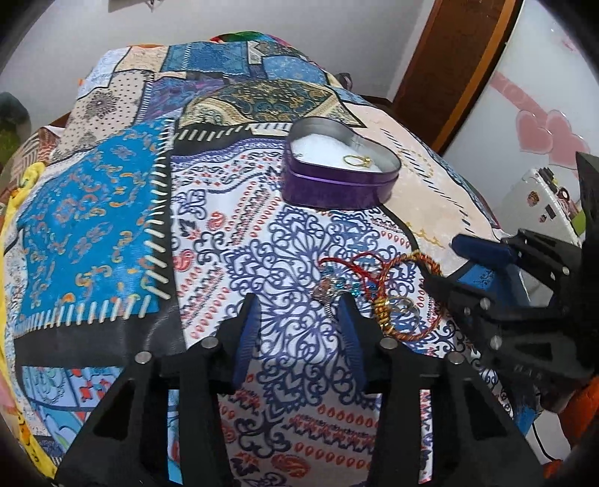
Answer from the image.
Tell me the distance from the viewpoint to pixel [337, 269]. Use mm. 142 millimeters
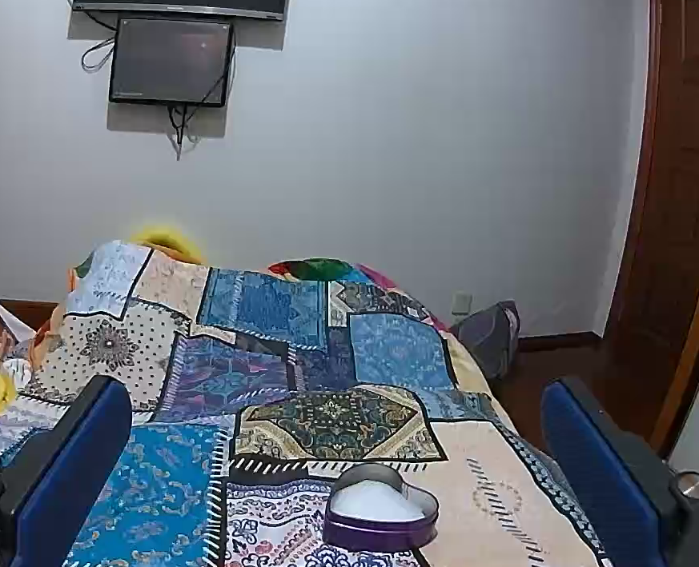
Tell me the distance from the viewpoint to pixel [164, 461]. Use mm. 473 millimeters
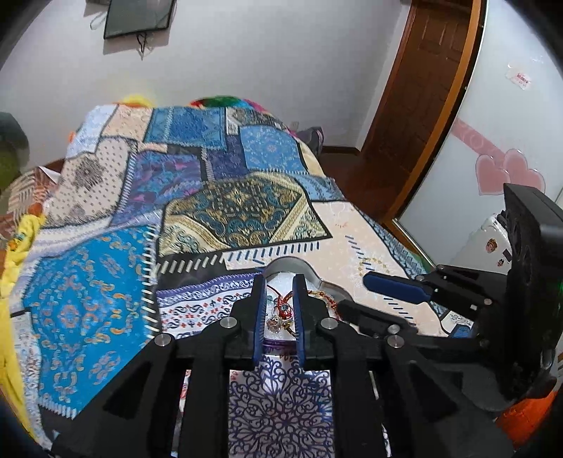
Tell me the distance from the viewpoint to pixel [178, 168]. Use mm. 438 millimeters
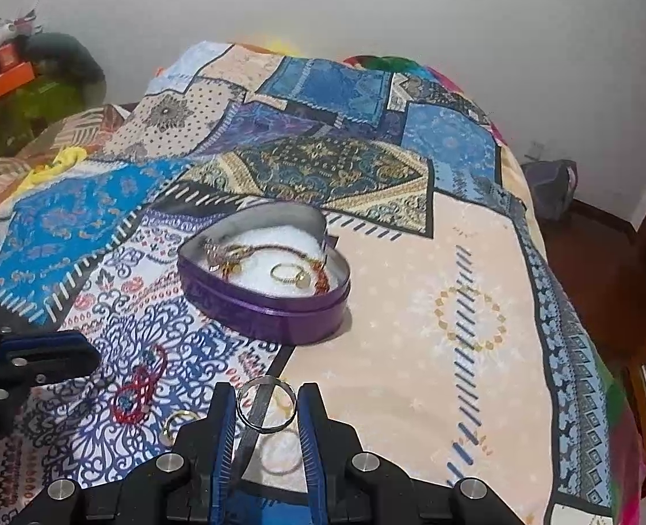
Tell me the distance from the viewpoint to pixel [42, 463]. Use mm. 112 millimeters
